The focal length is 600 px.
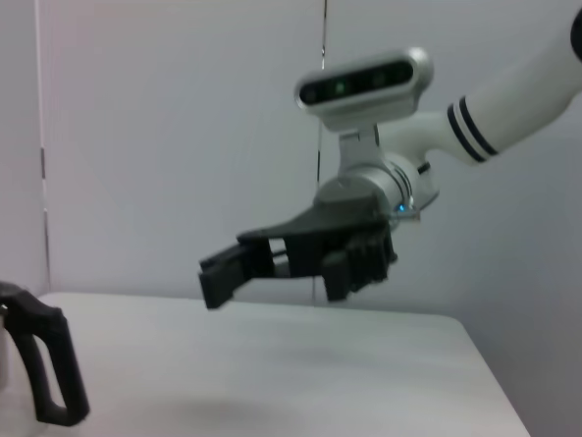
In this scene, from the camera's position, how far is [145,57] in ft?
2.700

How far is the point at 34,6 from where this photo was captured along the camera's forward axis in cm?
80.7

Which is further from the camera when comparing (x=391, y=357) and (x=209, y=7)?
(x=209, y=7)

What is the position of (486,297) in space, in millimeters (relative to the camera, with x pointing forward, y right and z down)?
(844, 272, 110)

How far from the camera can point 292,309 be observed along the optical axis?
82.7 centimetres

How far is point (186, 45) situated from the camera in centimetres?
82.0

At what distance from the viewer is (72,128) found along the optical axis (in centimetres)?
84.0

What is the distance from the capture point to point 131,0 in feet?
2.658

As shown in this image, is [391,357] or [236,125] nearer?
[391,357]

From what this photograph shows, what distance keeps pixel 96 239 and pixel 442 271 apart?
1.631 ft

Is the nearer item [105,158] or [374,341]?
[374,341]

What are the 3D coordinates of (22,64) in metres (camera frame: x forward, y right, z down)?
(0.786, -0.353, -0.203)

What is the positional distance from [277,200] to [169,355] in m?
0.290

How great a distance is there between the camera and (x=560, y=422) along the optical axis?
2.817ft

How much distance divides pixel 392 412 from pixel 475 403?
88 mm

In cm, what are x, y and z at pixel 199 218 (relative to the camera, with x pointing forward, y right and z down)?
(86.0, -13.2, 0.0)

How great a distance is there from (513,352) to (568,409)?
113 mm

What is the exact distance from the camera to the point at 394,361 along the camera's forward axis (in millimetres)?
667

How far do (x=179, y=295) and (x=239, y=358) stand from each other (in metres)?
0.252

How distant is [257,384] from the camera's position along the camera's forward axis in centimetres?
59.6

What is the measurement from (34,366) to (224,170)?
1.449ft
